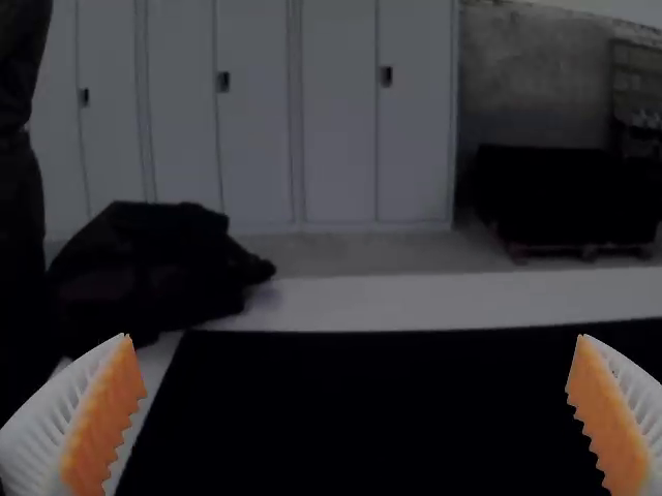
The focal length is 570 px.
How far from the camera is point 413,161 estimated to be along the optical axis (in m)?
3.501

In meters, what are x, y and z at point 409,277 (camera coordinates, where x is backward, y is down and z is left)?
(-1.160, 0.039, -0.098)

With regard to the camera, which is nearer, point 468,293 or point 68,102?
point 468,293

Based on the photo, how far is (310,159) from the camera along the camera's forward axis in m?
3.472

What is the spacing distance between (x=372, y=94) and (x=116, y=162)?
1.729 meters

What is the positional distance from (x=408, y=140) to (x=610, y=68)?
1.830m

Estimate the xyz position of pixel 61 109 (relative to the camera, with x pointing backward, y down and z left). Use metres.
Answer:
(-3.250, -1.018, 2.041)

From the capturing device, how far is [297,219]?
3.609 m

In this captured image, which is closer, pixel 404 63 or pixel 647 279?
pixel 647 279

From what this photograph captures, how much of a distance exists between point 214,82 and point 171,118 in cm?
36.7

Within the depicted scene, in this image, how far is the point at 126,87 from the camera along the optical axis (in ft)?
10.625

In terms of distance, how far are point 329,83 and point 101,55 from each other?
153.9 cm

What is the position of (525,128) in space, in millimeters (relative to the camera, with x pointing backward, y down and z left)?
(-3969, -958, -1219)

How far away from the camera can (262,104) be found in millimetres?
3328

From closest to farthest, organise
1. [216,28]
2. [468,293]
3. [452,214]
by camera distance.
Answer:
1. [468,293]
2. [216,28]
3. [452,214]

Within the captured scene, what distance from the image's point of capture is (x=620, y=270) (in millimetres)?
1216

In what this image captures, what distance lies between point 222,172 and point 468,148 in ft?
5.727

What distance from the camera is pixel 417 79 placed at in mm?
3300

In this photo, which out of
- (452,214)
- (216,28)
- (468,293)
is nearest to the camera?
(468,293)

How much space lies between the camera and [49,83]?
3.171 metres

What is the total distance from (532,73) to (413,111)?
3.676 feet

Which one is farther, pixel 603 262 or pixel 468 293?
pixel 603 262

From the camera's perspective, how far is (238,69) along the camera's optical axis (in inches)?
127.55
